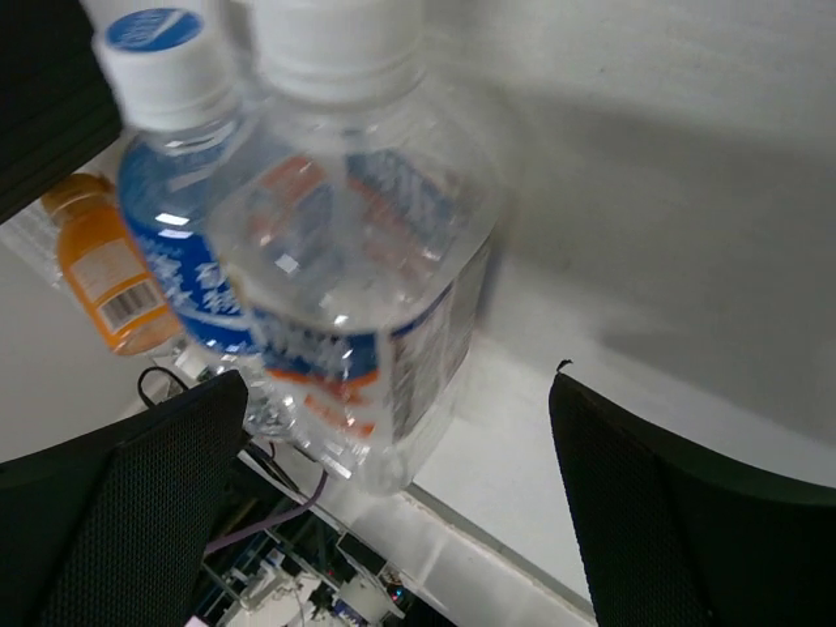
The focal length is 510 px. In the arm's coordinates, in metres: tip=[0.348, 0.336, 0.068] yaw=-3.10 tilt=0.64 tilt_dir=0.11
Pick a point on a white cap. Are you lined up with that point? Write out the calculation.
White cap: at (166, 71)
Spot straight below the gripper: (396, 378)
Gap right in the image ≈ -0.078 m
Gap up in the image ≈ 0.063 m
Image right, in the arm's axes = (cos(yaw), sin(yaw)) = (cos(-3.10), sin(-3.10)) = (-0.999, -0.042)
Image up, in the arm's axes = (-sin(yaw), cos(yaw)) = (0.042, -0.999)
Move = gap right × image right + gap up × image up = -0.078 × (-0.999, -0.042) + 0.063 × (0.042, -0.999) = (0.081, -0.060) m
Target = tip + move = (0.348, 0.336) + (0.081, -0.060) = (0.429, 0.276) m
Distance to move = √(0.081² + (-0.060)²) = 0.101 m
Lined up (within 0.02 m)? 0.101 ≥ 0.02, so no
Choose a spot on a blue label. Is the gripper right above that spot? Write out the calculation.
Blue label: at (154, 29)
Spot straight below the gripper: (396, 378)
Gap right in the image ≈ -0.088 m
Gap up in the image ≈ 0.069 m
Image right, in the arm's axes = (cos(yaw), sin(yaw)) = (cos(-3.10), sin(-3.10)) = (-0.999, -0.042)
Image up, in the arm's axes = (-sin(yaw), cos(yaw)) = (0.042, -0.999)
Move = gap right × image right + gap up × image up = -0.088 × (-0.999, -0.042) + 0.069 × (0.042, -0.999) = (0.091, -0.065) m
Target = tip + move = (0.348, 0.336) + (0.091, -0.065) = (0.439, 0.271) m
Distance to move = √(0.091² + (-0.065)²) = 0.112 m
Lined up (within 0.02 m)? 0.112 ≥ 0.02, so no
